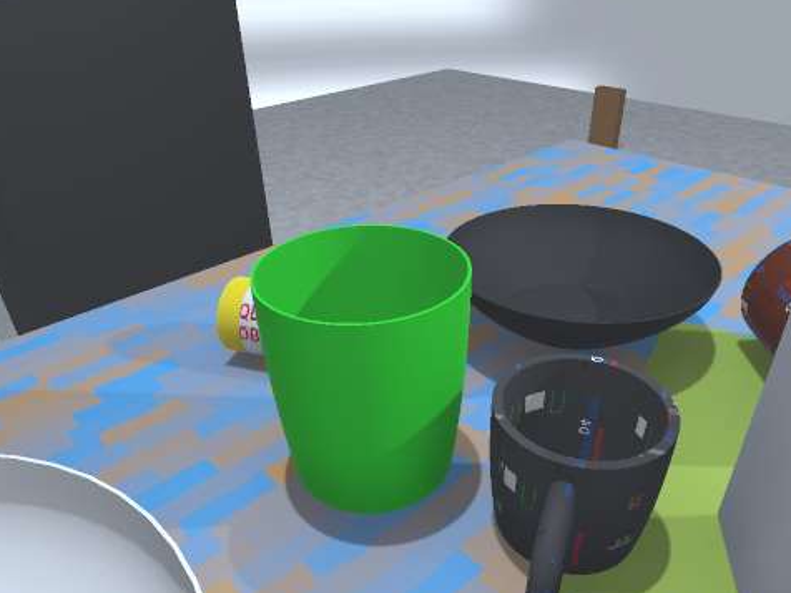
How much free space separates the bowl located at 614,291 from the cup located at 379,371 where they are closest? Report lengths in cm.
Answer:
4.4cm.
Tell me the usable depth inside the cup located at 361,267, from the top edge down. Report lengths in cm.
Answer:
10.0cm.
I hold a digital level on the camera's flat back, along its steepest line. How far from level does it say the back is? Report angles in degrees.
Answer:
61°.
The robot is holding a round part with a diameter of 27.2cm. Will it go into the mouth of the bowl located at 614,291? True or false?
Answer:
False.
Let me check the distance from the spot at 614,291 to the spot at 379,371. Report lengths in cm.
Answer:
25.1cm.
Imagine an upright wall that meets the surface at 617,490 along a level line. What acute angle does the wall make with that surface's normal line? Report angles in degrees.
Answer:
89°.
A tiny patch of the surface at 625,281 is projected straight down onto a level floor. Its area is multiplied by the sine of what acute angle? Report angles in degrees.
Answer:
53°.
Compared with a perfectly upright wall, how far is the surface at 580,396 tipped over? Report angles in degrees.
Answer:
2°.
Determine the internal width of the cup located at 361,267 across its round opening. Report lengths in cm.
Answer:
8.8cm.
